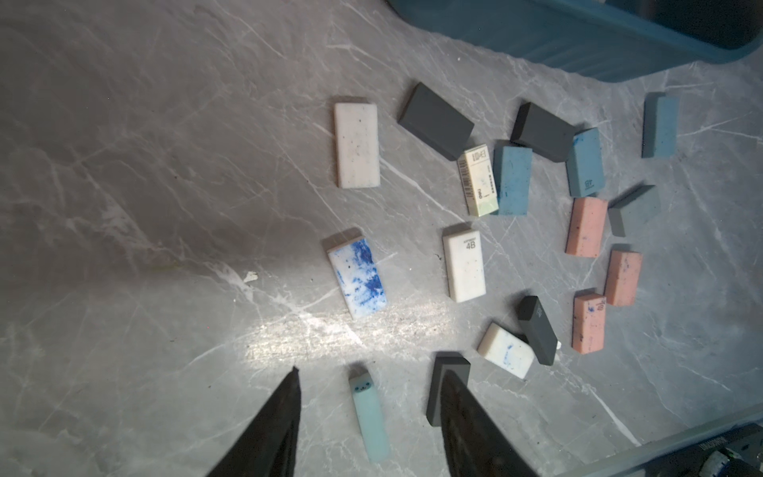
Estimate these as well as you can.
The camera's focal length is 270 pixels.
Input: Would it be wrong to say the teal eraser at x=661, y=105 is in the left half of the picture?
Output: yes
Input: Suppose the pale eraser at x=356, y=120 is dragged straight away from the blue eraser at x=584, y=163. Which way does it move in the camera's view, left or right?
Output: left
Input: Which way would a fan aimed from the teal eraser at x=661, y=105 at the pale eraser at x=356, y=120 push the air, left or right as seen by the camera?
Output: left
